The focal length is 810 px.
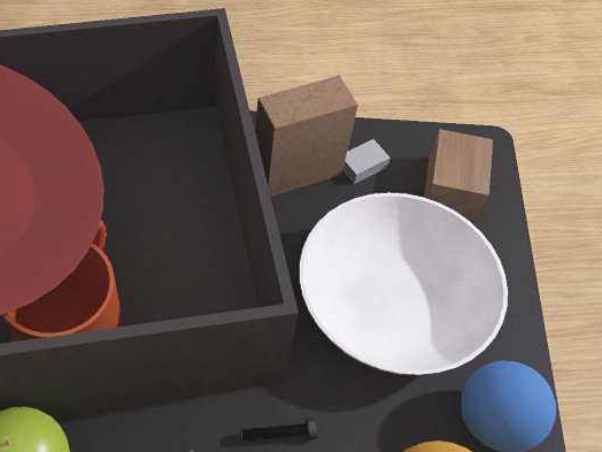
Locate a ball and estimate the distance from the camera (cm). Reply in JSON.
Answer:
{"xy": [508, 406], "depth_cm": 58.7}

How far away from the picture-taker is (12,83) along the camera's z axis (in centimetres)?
63.6

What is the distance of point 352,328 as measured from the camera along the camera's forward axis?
67.3 cm

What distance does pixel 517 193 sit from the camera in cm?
77.3

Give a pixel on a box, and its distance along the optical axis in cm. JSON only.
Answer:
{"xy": [305, 133], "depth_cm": 68.6}

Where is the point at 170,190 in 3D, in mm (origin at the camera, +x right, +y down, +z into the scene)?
(-119, -33, 733)

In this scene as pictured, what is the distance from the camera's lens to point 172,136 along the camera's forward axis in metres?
0.768

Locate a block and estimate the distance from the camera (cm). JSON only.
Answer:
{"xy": [365, 161], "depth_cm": 75.8}

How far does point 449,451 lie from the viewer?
0.558m

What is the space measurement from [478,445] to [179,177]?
0.343 m

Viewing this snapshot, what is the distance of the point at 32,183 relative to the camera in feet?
2.031

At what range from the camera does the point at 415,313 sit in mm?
688

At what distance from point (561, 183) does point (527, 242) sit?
82 mm

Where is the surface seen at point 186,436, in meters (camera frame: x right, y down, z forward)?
(-0.087, 0.160, 0.613)

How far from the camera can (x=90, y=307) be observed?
0.656 metres

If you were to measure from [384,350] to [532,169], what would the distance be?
25.3 cm
